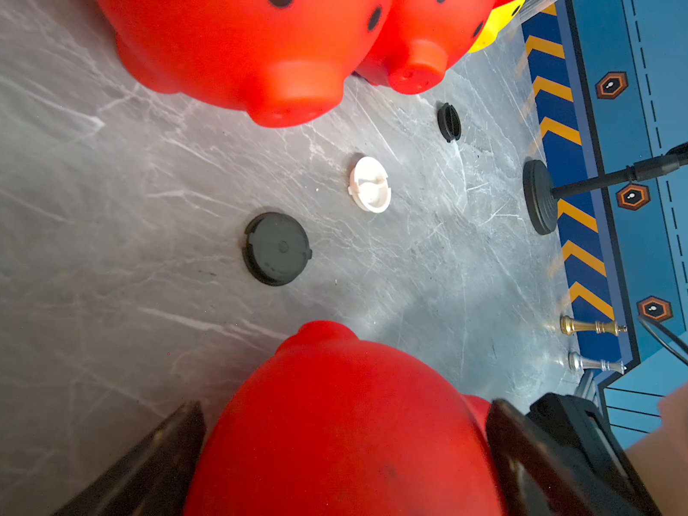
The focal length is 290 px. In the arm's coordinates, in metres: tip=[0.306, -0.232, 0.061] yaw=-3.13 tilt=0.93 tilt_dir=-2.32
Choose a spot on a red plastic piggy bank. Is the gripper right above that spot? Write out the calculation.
Red plastic piggy bank: pixel (429, 33)
Where the gripper would land: (348, 416)
Offset right in the picture ≈ 0.049 m
Offset up in the picture ≈ 0.160 m
Picture right, in the arm's axes = (cos(yaw), sin(yaw)) = (cos(-3.13), sin(-3.13)) = (-1.000, -0.012)
Picture up, in the arm's axes = (-sin(yaw), cos(yaw)) = (0.012, -1.000)
Move = offset right · picture right + offset up · picture up = 0.049 · (-1.000, -0.012) + 0.160 · (0.012, -1.000) = (-0.047, -0.161) m
Target = tip + move = (0.306, -0.232) + (-0.047, -0.161) = (0.259, -0.393) m
Distance to move = √((-0.047)² + (-0.161)²) = 0.168 m
Lined up (within 0.02 m)? 0.168 ≥ 0.02, so no
